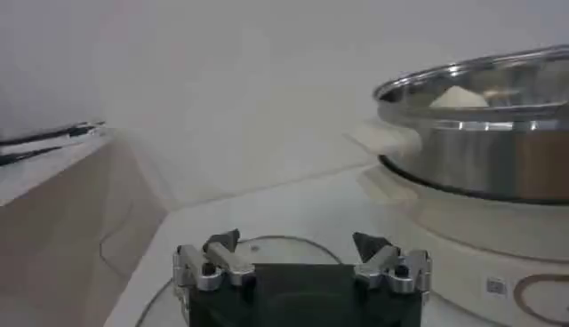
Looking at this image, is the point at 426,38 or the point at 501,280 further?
the point at 426,38

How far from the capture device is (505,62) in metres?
0.402

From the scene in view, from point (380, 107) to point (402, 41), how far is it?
37.5 cm

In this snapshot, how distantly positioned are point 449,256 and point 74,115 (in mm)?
701

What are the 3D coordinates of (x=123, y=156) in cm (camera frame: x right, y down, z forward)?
(-35.0, -1.6, 64.2)

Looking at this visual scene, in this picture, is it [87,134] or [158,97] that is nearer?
[87,134]

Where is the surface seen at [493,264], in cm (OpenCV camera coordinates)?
(19.0, 9.0, 26.1)

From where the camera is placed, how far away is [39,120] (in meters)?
0.600

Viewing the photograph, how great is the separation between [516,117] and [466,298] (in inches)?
7.55

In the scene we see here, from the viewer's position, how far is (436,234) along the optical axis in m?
0.298

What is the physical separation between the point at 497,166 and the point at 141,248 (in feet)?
2.446

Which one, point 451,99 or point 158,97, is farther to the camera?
point 158,97

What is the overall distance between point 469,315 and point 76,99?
0.740 meters

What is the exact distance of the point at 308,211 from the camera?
563mm

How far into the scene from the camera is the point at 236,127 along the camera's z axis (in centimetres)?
64.1

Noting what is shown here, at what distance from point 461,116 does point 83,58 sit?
653 millimetres

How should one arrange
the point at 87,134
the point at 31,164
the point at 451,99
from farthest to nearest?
the point at 87,134 > the point at 31,164 > the point at 451,99

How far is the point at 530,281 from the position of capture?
0.249 metres

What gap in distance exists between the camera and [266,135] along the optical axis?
653 mm

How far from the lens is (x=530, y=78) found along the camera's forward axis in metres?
0.393

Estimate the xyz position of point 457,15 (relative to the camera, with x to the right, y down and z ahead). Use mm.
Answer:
(351, -298, 584)

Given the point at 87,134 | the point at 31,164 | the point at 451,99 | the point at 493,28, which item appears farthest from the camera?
the point at 493,28

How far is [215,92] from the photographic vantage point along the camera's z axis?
61.2 cm
